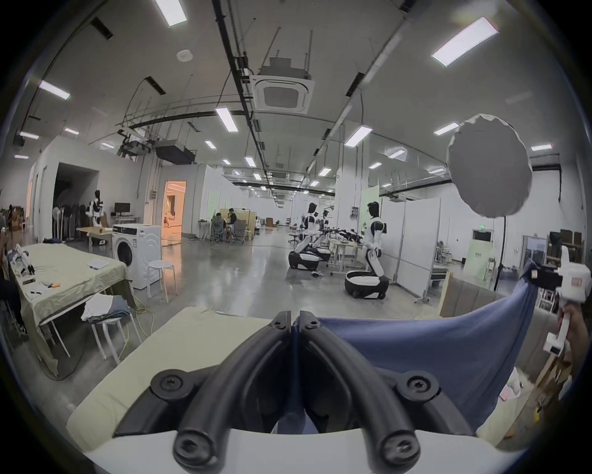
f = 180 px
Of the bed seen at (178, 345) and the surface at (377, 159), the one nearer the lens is the bed seen at (178, 345).
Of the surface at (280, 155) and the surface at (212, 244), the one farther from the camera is the surface at (280, 155).
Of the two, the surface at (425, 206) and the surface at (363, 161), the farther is the surface at (363, 161).
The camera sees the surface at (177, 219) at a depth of 6.8 metres.
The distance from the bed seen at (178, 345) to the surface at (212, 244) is 6.0 metres.
